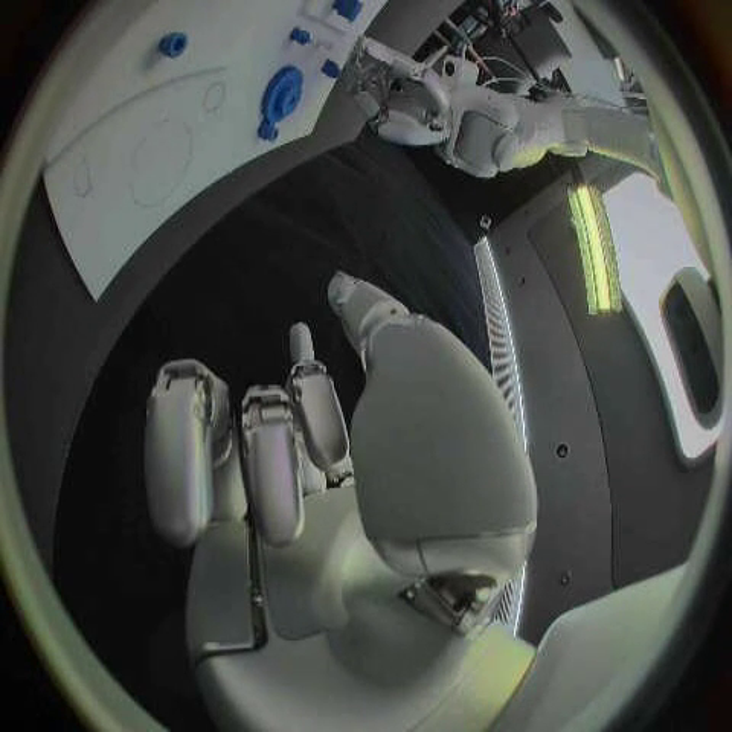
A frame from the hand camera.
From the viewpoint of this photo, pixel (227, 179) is 19.0 centimetres away.
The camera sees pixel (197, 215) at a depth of 17.7 centimetres.
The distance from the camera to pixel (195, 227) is 18.8 centimetres.
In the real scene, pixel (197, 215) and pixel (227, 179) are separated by 5.5 centimetres, point to point.
